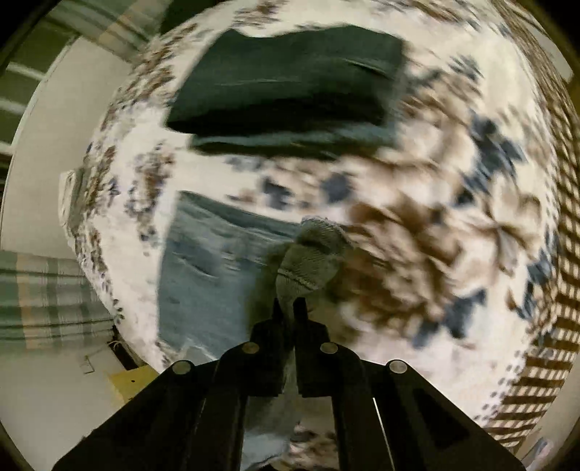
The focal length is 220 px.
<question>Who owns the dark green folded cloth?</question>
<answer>Can't tell from the photo.</answer>
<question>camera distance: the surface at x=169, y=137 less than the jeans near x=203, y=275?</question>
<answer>no</answer>
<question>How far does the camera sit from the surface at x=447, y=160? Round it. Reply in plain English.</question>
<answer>Roughly 8 inches from the viewpoint.</answer>
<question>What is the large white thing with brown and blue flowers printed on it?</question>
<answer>It is a flowered sheet or cover spread over a bed.</answer>
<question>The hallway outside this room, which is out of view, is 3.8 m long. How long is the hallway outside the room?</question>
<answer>3.8 m</answer>
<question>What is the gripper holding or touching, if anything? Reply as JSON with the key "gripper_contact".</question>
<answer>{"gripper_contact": "grey-blue fabric"}</answer>
